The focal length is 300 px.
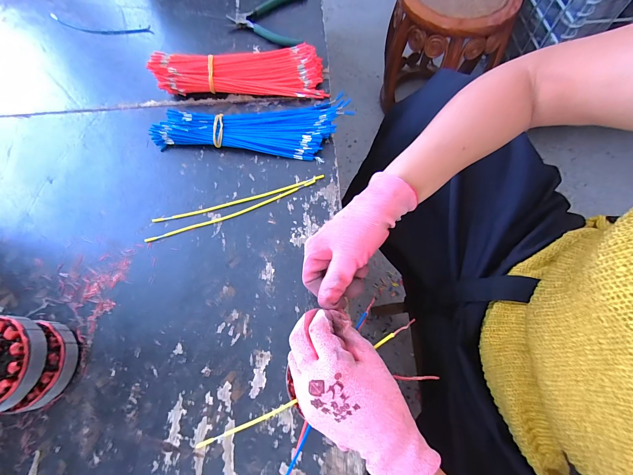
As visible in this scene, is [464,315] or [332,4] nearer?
[464,315]

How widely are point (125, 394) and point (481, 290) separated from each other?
1.446 feet

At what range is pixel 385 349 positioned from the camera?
834 mm

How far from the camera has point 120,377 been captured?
12.77 inches

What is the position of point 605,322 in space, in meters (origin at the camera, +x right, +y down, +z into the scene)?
(0.224, 0.066, 0.231)

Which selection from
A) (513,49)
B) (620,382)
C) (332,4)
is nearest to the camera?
(620,382)

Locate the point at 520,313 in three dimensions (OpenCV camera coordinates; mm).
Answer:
(245, 91, 358)

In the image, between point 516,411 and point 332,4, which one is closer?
point 516,411

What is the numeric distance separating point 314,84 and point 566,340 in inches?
17.05

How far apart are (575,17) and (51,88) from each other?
1.05 meters

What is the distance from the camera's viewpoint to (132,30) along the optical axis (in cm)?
52.5

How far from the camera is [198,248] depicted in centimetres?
37.4

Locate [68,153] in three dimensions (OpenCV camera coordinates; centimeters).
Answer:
(-35.7, -12.0, 42.8)

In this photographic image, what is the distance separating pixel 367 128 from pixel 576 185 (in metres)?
0.72

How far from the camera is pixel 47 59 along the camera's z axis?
0.50 m

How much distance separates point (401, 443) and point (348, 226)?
0.579 feet

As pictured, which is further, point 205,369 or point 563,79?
point 205,369

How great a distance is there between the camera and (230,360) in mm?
324

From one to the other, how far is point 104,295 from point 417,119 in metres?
0.50

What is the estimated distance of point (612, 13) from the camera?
2.143ft

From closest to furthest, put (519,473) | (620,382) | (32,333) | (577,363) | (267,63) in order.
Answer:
(620,382), (577,363), (32,333), (519,473), (267,63)

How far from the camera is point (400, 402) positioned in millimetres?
238

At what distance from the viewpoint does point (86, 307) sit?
13.93 inches
